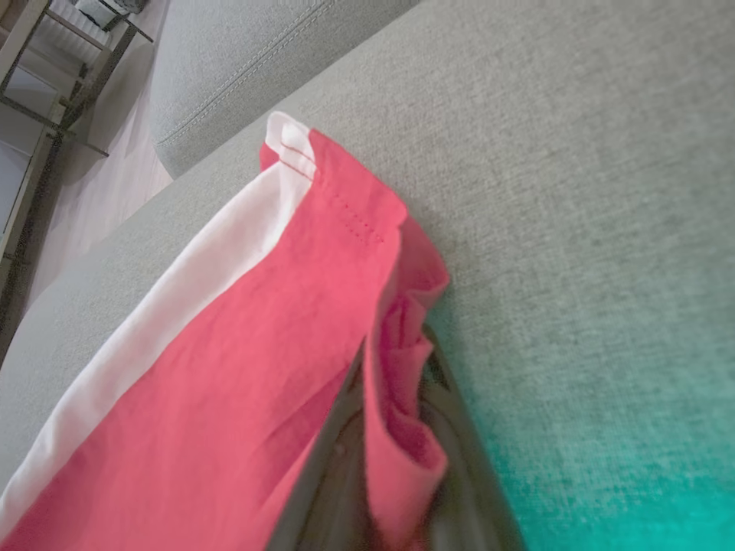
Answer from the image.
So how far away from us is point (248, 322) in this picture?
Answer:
About 4.8 inches
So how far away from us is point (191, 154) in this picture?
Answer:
About 17.0 inches
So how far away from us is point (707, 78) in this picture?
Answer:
About 3.1 inches
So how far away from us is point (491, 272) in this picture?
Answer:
About 3.6 inches
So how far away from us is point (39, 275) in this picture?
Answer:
About 71.9 inches
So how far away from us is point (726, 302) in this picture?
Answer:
About 2.4 inches
